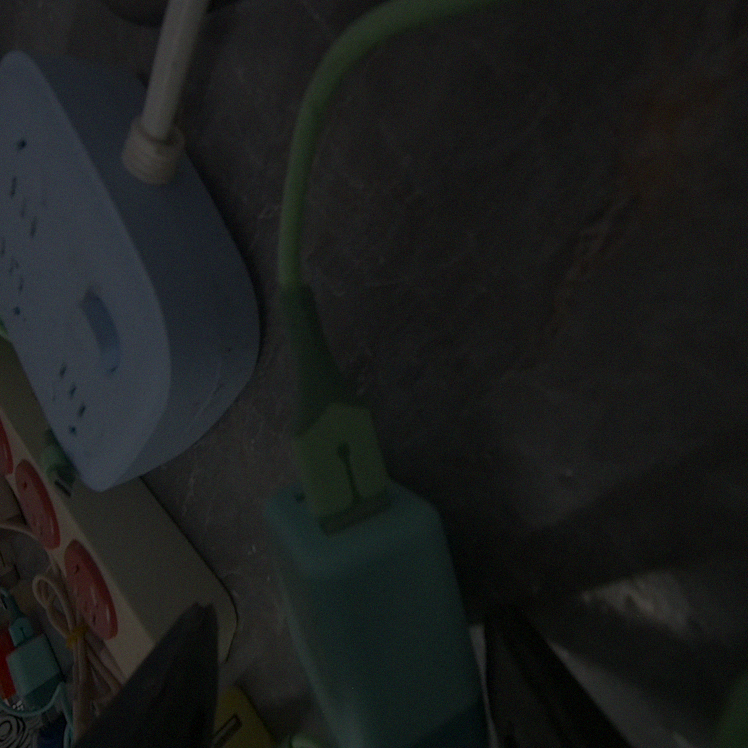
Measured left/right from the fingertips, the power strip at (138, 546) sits 79 millimeters to the left.
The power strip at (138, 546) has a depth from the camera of 179 millimeters.
